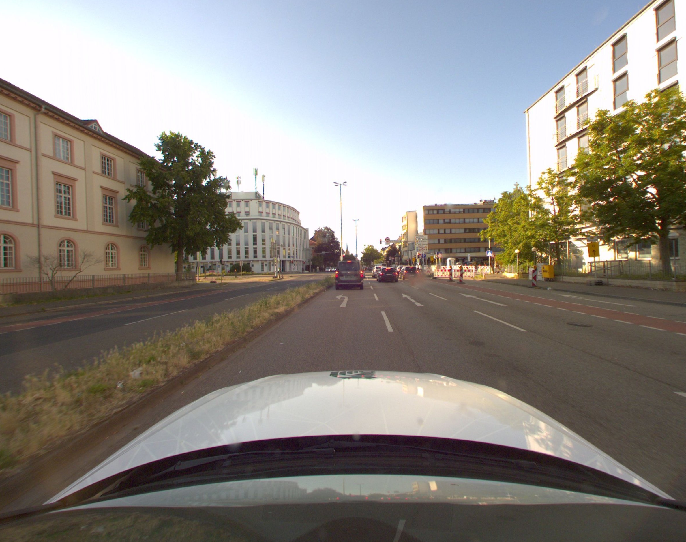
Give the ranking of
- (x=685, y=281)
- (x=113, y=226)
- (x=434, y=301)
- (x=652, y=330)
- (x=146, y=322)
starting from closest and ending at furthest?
1. (x=652, y=330)
2. (x=146, y=322)
3. (x=434, y=301)
4. (x=685, y=281)
5. (x=113, y=226)

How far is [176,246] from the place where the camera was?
28312 mm

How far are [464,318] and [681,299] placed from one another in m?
9.97

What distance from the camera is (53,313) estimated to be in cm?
1249

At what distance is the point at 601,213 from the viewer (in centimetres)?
1509

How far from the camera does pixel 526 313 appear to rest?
8.39m

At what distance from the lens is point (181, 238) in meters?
29.2

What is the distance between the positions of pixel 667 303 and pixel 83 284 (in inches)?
1356

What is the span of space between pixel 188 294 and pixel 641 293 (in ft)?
85.0

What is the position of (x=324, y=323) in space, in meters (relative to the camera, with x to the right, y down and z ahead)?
(-0.49, 1.38, 7.53)

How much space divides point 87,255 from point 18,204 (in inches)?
205

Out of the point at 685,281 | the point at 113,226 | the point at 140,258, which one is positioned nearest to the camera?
the point at 685,281

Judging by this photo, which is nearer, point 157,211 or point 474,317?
point 474,317

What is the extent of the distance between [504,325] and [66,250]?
93.5 ft

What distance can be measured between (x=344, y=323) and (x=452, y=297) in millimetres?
7449

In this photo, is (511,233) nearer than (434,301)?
No

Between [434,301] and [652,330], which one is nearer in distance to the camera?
[652,330]

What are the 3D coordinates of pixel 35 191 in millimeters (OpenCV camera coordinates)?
(-20522, -5231, 19099)

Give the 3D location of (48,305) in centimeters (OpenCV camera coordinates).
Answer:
(-1504, 172, 1474)

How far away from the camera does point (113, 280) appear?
2468 centimetres

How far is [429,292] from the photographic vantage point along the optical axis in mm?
15129

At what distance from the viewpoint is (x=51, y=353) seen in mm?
5539

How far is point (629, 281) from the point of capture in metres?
14.9
